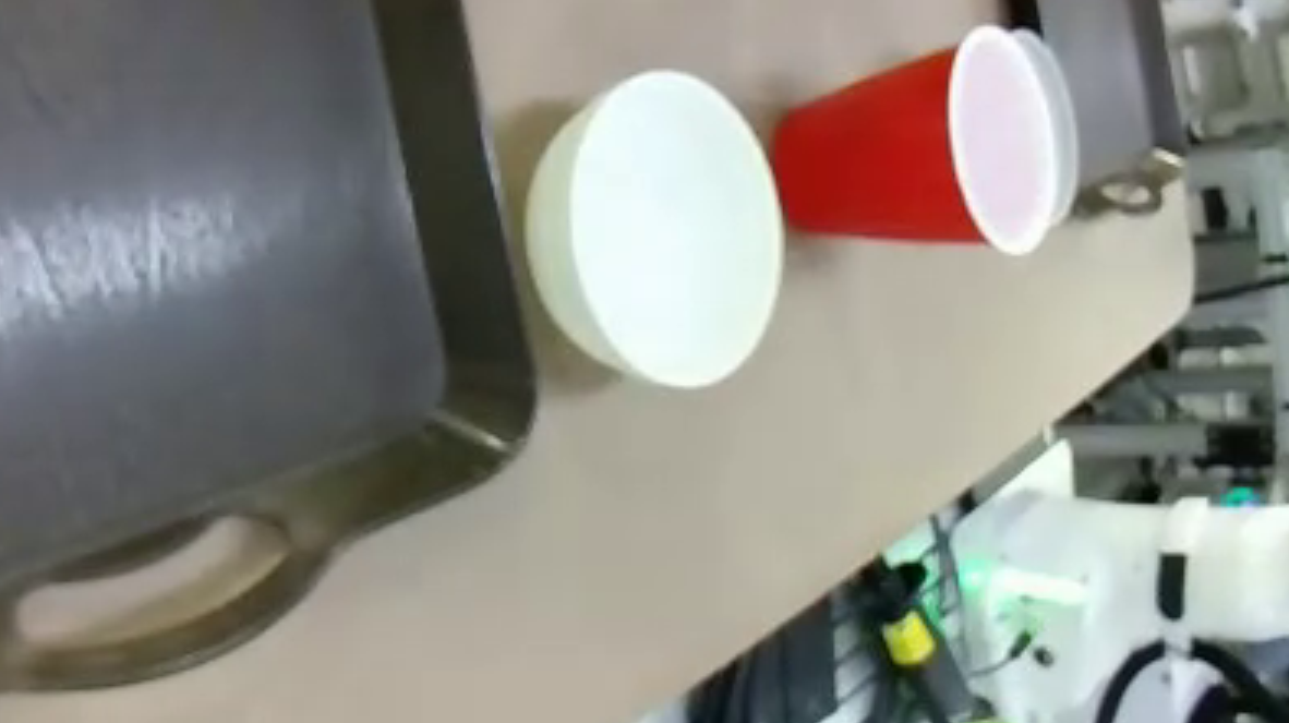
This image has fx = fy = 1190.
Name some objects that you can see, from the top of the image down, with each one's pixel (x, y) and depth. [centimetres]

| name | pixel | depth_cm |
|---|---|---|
| red plastic cup | [970, 142] | 49.0 |
| white bowl | [655, 214] | 41.8 |

